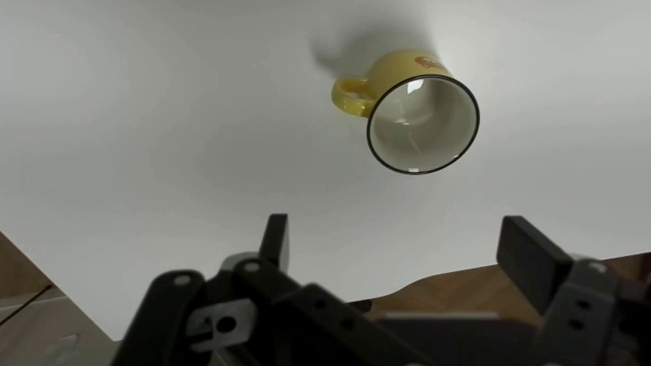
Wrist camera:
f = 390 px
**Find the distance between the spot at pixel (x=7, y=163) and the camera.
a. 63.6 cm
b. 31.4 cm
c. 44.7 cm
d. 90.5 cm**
c.

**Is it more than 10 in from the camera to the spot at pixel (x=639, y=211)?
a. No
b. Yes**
b.

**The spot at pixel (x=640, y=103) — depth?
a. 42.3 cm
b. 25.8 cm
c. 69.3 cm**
a.

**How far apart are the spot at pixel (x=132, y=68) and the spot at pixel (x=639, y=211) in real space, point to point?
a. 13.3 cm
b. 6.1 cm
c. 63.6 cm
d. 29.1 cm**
c.

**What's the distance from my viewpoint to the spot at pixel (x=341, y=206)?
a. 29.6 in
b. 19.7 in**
b.

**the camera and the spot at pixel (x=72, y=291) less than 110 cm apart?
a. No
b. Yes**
b.

